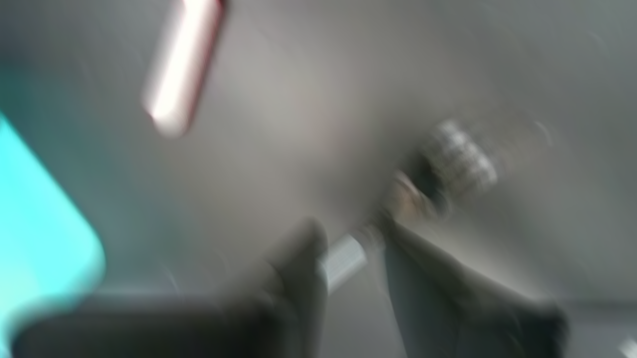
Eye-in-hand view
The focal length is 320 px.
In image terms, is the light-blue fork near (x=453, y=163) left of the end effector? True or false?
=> false
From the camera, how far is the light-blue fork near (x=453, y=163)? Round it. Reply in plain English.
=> It's about 6 inches away.
